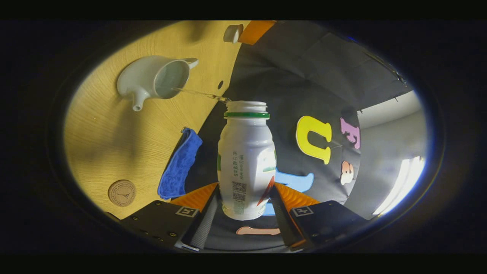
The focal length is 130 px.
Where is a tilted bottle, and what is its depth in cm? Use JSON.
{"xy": [246, 159], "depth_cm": 9.7}
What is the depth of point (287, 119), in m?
0.609
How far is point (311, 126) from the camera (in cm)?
59.4
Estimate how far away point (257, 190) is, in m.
0.109
